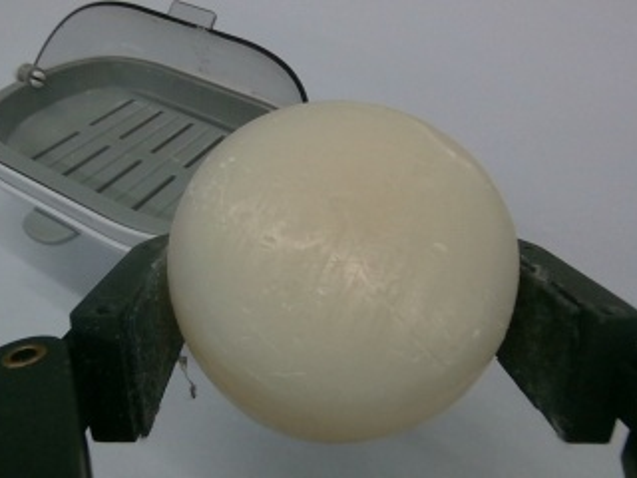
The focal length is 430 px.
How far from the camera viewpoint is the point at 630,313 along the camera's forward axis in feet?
0.221

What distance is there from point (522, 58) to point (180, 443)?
247mm

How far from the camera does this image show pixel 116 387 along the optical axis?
0.211 feet

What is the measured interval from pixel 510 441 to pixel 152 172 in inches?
6.05

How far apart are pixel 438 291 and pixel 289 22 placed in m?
0.238

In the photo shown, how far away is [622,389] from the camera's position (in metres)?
0.069

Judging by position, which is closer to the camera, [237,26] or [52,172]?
[52,172]

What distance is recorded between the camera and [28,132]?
0.529 ft

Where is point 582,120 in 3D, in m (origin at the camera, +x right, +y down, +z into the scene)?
(0.128, -0.058, 0.215)

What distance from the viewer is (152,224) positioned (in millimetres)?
131

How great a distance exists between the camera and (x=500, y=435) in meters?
0.147

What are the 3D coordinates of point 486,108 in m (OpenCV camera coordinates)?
(0.084, -0.065, 0.221)

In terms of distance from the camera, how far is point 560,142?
0.208 m

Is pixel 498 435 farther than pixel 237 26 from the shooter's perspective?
No

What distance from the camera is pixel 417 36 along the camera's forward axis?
24.9 cm

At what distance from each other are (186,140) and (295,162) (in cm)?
10.6

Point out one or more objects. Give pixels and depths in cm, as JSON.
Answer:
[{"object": "round cream-white soap ball", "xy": [343, 267], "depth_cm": 6.8}]

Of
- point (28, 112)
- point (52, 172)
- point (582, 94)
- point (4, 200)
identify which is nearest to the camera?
point (52, 172)
